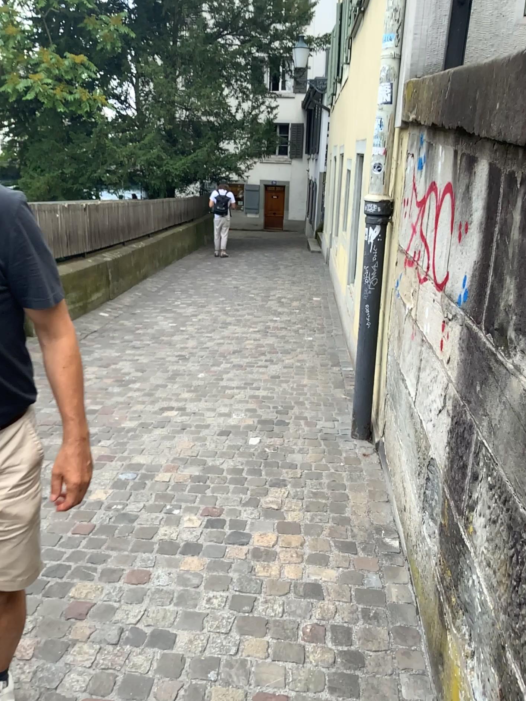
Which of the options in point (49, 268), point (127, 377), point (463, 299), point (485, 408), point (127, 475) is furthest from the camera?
point (127, 377)

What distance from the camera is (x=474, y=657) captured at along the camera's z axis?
4.09 ft

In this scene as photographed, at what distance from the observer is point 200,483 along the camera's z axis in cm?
293

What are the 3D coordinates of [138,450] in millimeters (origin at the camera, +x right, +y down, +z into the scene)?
(-688, 555, 3306)

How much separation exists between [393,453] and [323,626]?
964mm

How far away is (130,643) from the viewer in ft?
6.19

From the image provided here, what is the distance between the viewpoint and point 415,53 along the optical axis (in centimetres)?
260

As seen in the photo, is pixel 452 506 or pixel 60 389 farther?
pixel 452 506

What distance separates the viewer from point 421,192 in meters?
2.18

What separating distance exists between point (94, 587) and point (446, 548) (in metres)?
1.26

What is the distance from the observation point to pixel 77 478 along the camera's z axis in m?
1.36

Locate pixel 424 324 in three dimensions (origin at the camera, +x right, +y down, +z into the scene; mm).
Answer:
(536, -86, 1978)

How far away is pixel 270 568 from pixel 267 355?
9.24 feet

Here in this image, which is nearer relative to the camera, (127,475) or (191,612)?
(191,612)

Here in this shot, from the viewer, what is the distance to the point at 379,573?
2.26 meters

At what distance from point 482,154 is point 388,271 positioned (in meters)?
1.59

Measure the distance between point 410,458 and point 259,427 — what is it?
4.43 feet

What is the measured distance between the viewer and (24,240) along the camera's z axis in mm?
1159

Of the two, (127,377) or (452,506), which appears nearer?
(452,506)

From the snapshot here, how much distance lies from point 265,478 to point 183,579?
88 centimetres

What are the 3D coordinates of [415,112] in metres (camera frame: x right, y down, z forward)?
(0.61, -0.94, 2.35)

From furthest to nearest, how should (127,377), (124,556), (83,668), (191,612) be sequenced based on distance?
(127,377)
(124,556)
(191,612)
(83,668)

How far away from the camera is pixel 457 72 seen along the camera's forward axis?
1.55m
